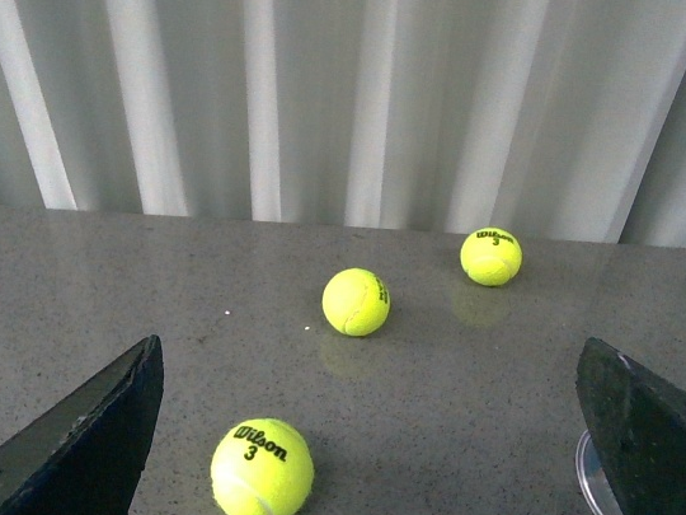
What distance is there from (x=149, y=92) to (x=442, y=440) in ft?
1.657

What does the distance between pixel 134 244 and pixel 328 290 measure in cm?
28.3

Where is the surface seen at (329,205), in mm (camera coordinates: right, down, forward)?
(-19, -74, 718)

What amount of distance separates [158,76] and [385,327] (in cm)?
39.6

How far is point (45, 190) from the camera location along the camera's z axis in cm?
68.7

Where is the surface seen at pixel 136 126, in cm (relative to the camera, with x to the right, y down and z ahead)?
(-26.4, -16.7, 63.2)

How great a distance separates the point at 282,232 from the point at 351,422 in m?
0.328

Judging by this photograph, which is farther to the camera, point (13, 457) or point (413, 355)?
point (413, 355)

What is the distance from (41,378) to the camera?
0.429m

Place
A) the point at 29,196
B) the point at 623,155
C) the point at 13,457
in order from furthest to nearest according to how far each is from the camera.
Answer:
the point at 29,196, the point at 623,155, the point at 13,457

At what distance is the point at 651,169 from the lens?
0.687 meters

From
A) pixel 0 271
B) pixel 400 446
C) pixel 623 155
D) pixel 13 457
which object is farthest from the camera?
pixel 623 155

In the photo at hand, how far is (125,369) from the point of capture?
8.4cm

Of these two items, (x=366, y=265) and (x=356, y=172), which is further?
(x=356, y=172)

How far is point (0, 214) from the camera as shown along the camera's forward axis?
665 millimetres

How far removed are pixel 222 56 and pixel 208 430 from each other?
1.432 ft

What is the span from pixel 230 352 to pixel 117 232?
28.5 centimetres

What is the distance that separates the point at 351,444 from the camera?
403 millimetres

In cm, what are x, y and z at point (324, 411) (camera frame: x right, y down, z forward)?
(-1.6, 12.9, 42.8)

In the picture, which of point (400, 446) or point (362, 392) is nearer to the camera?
point (400, 446)

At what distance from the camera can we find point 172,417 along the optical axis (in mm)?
408

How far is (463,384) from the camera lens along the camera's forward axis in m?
0.472

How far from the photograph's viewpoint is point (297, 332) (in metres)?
0.511
